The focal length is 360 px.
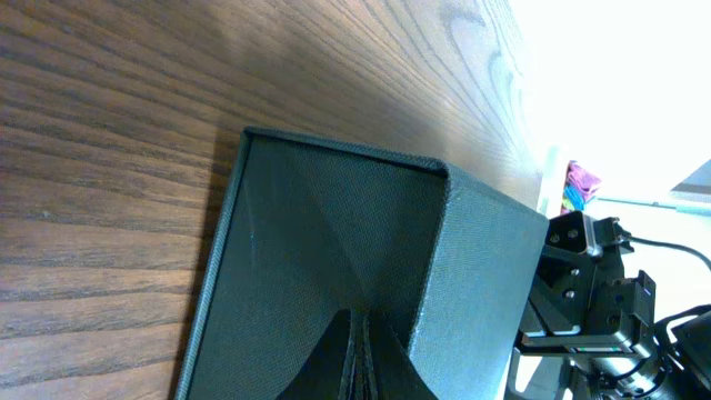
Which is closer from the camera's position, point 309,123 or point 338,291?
point 338,291

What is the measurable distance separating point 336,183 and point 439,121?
0.232 m

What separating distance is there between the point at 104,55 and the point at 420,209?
103 millimetres

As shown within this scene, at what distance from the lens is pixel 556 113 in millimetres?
860

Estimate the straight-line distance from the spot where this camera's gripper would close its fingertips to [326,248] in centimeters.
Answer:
2.5

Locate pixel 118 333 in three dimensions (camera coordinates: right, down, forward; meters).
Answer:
(-0.082, 0.045, 0.122)

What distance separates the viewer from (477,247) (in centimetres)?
11.5

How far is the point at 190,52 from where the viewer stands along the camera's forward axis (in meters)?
0.127

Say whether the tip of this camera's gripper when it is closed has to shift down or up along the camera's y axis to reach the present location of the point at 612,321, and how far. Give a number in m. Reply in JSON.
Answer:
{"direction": "down", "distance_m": 0.045}

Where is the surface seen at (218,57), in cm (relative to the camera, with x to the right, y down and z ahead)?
(-5.3, -5.5, 13.6)

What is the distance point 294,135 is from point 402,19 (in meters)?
0.165

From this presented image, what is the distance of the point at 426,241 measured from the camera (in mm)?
91

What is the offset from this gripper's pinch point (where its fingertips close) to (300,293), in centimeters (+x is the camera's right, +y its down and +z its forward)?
(-1.7, -0.5, 1.6)

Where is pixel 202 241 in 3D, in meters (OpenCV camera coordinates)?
(-0.062, 0.016, 0.143)

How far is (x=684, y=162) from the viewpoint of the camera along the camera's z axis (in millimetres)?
1080

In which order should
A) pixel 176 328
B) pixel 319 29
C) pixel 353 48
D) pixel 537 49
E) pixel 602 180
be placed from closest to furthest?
pixel 176 328, pixel 319 29, pixel 353 48, pixel 537 49, pixel 602 180

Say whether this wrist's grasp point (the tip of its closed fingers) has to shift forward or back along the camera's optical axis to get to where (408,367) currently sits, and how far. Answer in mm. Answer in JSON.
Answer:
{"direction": "back", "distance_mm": 32}

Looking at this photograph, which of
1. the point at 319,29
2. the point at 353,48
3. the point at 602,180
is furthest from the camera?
the point at 602,180

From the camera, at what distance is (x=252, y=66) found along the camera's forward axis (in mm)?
150

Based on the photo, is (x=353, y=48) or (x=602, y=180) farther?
(x=602, y=180)

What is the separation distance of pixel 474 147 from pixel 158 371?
37.0 centimetres

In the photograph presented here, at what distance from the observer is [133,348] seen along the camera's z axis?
127mm

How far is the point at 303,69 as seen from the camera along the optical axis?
0.174m

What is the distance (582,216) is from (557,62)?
0.434m

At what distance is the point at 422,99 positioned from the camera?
28.4cm

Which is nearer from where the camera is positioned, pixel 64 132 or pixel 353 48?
pixel 64 132

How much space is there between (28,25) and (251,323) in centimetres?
10.4
